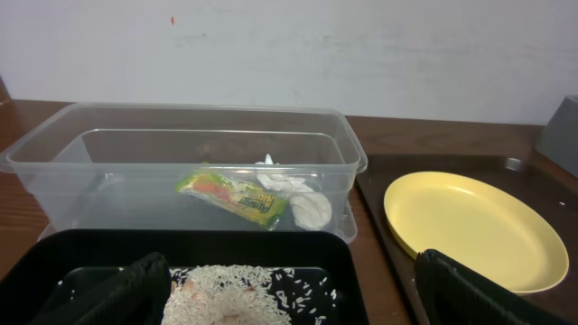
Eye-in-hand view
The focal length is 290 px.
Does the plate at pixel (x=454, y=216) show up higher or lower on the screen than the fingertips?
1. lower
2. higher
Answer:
2. higher
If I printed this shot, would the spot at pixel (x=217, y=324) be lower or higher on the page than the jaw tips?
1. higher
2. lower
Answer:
2. lower
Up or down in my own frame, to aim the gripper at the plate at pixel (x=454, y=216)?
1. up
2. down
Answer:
2. down
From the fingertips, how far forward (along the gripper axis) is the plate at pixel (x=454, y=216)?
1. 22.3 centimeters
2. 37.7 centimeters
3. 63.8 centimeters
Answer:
1. 22.3 centimeters
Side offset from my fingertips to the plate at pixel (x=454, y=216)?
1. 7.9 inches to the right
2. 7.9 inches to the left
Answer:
1. 7.9 inches to the right
